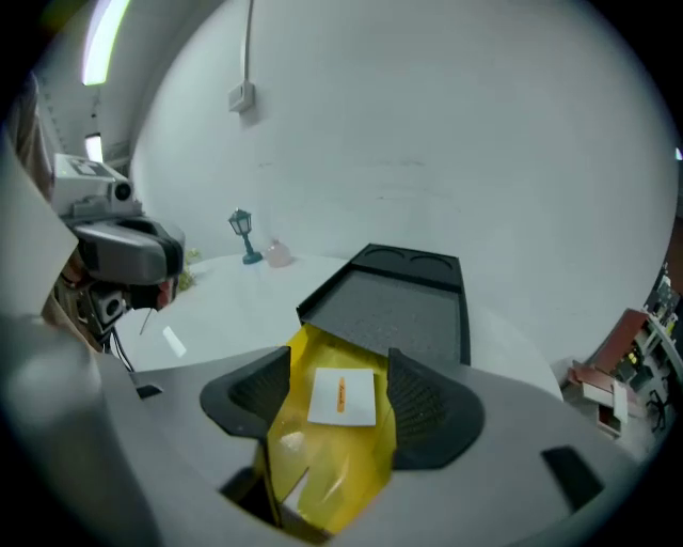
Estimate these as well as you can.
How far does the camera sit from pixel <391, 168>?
34.0cm.
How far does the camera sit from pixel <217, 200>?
60.5cm.
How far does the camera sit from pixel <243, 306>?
32.9cm.
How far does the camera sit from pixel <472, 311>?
27.0cm.
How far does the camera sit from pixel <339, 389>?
16.8cm.
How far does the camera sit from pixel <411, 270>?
27.1cm.
